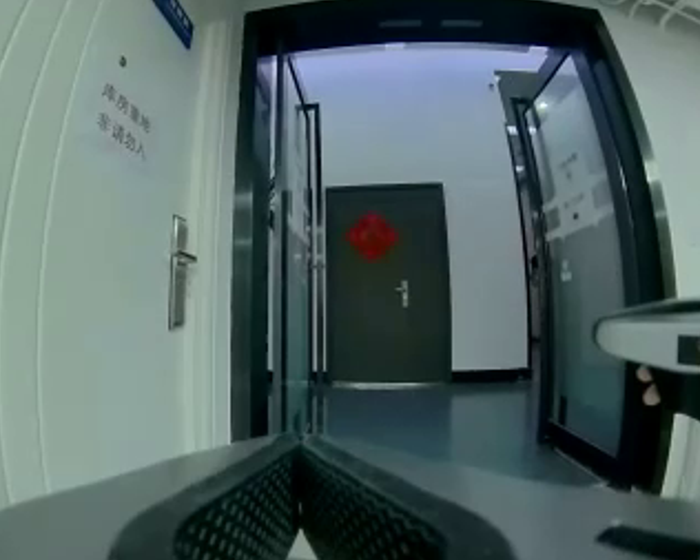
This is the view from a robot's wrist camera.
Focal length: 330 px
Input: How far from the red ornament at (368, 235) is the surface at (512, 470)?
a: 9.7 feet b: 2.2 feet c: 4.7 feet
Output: a: 9.7 feet
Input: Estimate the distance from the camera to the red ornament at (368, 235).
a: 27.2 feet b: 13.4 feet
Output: b: 13.4 feet
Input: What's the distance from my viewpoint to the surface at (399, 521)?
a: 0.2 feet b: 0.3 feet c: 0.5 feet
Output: a: 0.2 feet
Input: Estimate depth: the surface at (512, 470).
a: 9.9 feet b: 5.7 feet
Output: b: 5.7 feet
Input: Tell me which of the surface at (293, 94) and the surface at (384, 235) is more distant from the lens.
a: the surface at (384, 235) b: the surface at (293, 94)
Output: a: the surface at (384, 235)
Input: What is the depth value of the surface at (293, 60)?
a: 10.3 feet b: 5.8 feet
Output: b: 5.8 feet
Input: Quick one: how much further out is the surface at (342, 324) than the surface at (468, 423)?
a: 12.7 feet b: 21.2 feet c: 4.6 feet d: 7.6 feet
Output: c: 4.6 feet
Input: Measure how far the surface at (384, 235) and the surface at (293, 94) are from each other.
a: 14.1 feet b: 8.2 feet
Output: b: 8.2 feet
